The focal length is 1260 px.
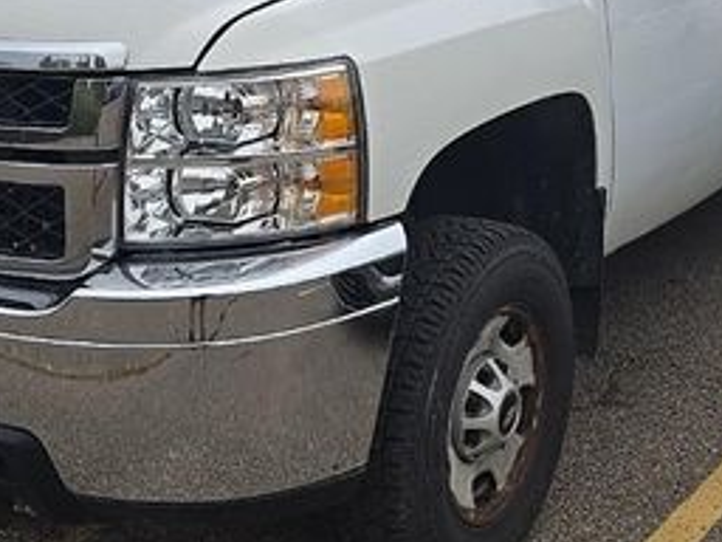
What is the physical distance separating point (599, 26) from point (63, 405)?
61.6 inches

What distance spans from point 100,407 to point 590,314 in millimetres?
1520

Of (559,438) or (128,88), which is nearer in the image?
(128,88)

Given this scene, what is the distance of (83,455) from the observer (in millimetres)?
2129

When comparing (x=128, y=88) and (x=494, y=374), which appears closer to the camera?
(x=128, y=88)

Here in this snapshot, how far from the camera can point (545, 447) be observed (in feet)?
9.43

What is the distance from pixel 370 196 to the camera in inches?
86.1

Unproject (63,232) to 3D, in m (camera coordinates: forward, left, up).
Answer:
(2.10, 0.49, 0.07)

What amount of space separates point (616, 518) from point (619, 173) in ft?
2.70

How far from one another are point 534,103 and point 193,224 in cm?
96

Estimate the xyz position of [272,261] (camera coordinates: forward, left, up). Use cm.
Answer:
(210, 15, 2)

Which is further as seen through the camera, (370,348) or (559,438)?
(559,438)

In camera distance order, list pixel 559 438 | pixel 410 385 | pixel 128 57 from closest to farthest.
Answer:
pixel 128 57 < pixel 410 385 < pixel 559 438

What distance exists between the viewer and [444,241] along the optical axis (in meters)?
2.55

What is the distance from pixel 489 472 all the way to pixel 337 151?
93cm

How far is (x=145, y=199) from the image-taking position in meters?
2.07

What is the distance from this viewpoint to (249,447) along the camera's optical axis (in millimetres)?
2135

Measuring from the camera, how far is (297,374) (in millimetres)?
2114

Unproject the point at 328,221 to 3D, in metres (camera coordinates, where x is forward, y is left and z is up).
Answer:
(2.15, 0.05, 0.09)

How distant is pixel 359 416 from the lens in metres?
2.25

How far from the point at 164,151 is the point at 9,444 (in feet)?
1.81

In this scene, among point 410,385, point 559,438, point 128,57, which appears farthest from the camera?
point 559,438

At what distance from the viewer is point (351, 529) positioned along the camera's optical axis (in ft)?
8.26
